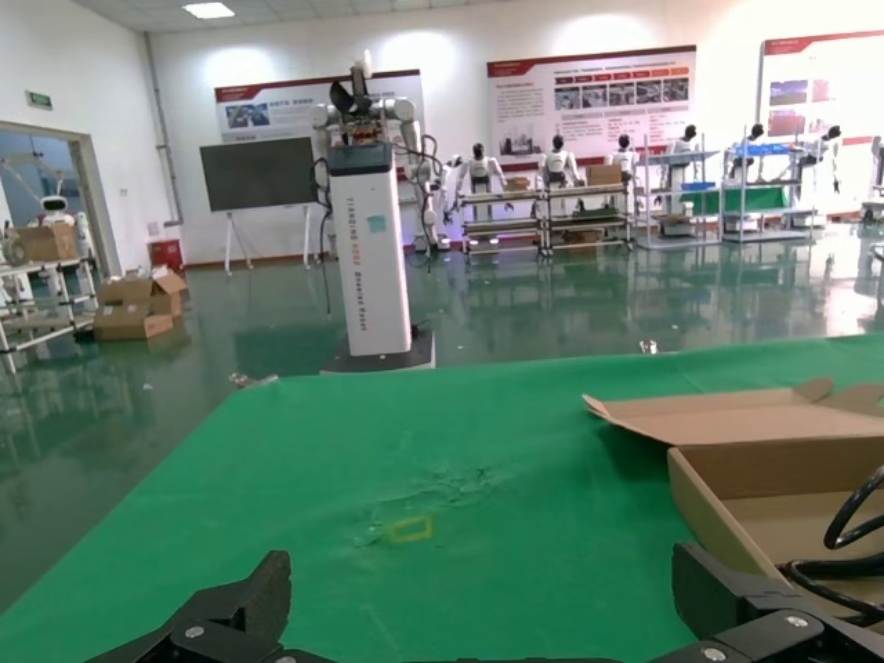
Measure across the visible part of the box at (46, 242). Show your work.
Actual size ≈ 28.2 cm
Edges: (45, 226), (48, 261)
Apparent size = √((48 - 45)² + (261 - 226)²) = 35 px
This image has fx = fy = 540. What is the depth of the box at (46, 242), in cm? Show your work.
Distance = focal length · actual size / apparent size = 540 · 28.2 / 35 = 435.1 cm
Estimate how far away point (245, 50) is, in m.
6.41
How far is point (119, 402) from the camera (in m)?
3.11
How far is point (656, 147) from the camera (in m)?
6.43
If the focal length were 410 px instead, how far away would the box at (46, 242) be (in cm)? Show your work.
Distance = focal length · actual size / apparent size = 410 · 28.2 / 35 = 330.3 cm
